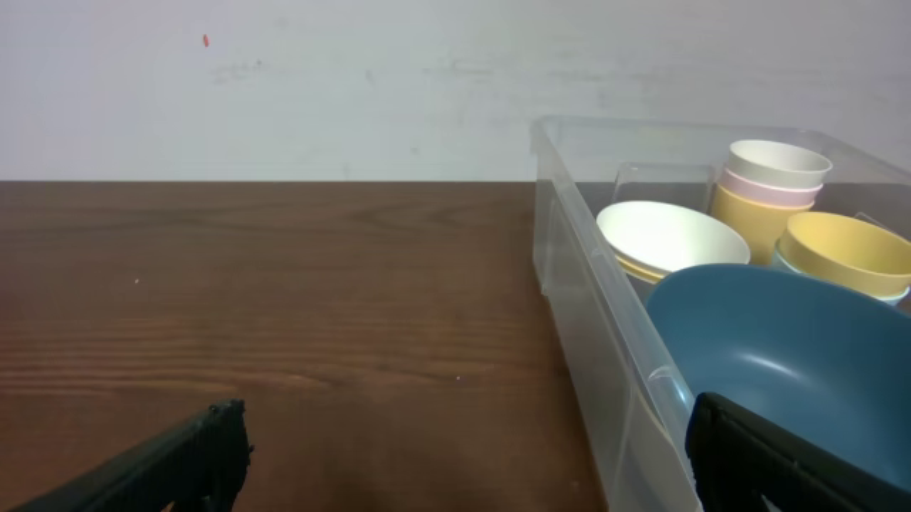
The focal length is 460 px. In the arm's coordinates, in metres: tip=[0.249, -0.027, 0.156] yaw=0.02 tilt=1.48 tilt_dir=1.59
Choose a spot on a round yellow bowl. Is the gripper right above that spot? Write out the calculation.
Round yellow bowl: at (830, 239)
Going straight down, the gripper lands: below the image
Error right in the image ≈ 0.258 m
Error up in the image ≈ 0.211 m
Image right, in the arm's axes = (cos(yaw), sin(yaw)) = (cos(0.02), sin(0.02)) = (1.000, 0.020)
Image up, in the arm's axes = (-sin(yaw), cos(yaw)) = (-0.020, 1.000)
Move = error right · image right + error up · image up = 0.258 · (1.000, 0.020) + 0.211 · (-0.020, 1.000) = (0.254, 0.216) m
Goal = tip + move = (0.249, -0.027) + (0.254, 0.216) = (0.503, 0.189) m
Distance to move = √(0.254² + 0.216²) = 0.333 m
Lined up (within 0.02 m)? 0.333 ≥ 0.02, so no
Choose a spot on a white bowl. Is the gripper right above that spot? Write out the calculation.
White bowl: at (776, 164)
Going straight down, the gripper lands: below the image
Error right in the image ≈ 0.276 m
Error up in the image ≈ 0.317 m
Image right, in the arm's axes = (cos(yaw), sin(yaw)) = (cos(0.02), sin(0.02)) = (1.000, 0.020)
Image up, in the arm's axes = (-sin(yaw), cos(yaw)) = (-0.020, 1.000)
Move = error right · image right + error up · image up = 0.276 · (1.000, 0.020) + 0.317 · (-0.020, 1.000) = (0.270, 0.323) m
Goal = tip + move = (0.249, -0.027) + (0.270, 0.323) = (0.519, 0.296) m
Distance to move = √(0.270² + 0.323²) = 0.421 m
Lined up (within 0.02 m)? 0.421 ≥ 0.02, so no
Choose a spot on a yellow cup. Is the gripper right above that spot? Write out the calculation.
Yellow cup: at (757, 219)
Going straight down, the gripper lands: below the image
Error right in the image ≈ 0.252 m
Error up in the image ≈ 0.276 m
Image right, in the arm's axes = (cos(yaw), sin(yaw)) = (cos(0.02), sin(0.02)) = (1.000, 0.020)
Image up, in the arm's axes = (-sin(yaw), cos(yaw)) = (-0.020, 1.000)
Move = error right · image right + error up · image up = 0.252 · (1.000, 0.020) + 0.276 · (-0.020, 1.000) = (0.246, 0.281) m
Goal = tip + move = (0.249, -0.027) + (0.246, 0.281) = (0.495, 0.254) m
Distance to move = √(0.246² + 0.281²) = 0.373 m
Lined up (within 0.02 m)? 0.373 ≥ 0.02, so no
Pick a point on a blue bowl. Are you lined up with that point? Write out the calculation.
Blue bowl: at (783, 342)
Going straight down, the gripper lands: below the image
Error right in the image ≈ 0.209 m
Error up in the image ≈ 0.152 m
Image right, in the arm's axes = (cos(yaw), sin(yaw)) = (cos(0.02), sin(0.02)) = (1.000, 0.020)
Image up, in the arm's axes = (-sin(yaw), cos(yaw)) = (-0.020, 1.000)
Move = error right · image right + error up · image up = 0.209 · (1.000, 0.020) + 0.152 · (-0.020, 1.000) = (0.206, 0.156) m
Goal = tip + move = (0.249, -0.027) + (0.206, 0.156) = (0.455, 0.129) m
Distance to move = √(0.206² + 0.156²) = 0.258 m
Lined up (within 0.02 m)? 0.258 ≥ 0.02, so no
